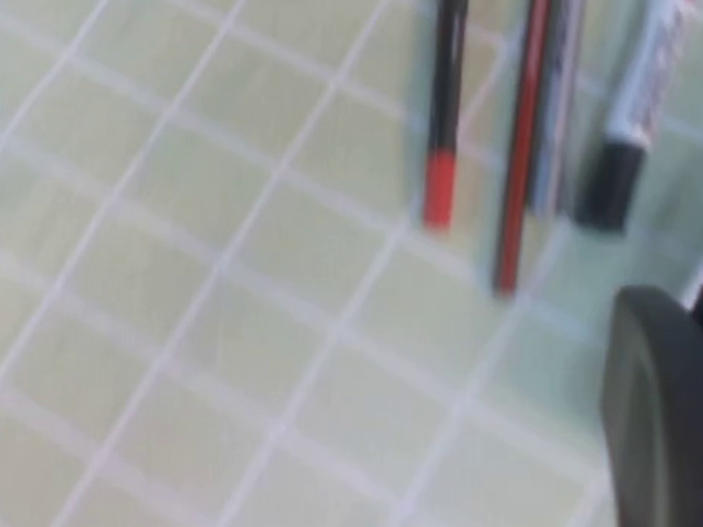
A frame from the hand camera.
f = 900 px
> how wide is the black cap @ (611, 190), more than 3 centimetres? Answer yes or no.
no
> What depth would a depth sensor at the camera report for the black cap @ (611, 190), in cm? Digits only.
29.8
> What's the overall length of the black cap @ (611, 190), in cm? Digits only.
2.9
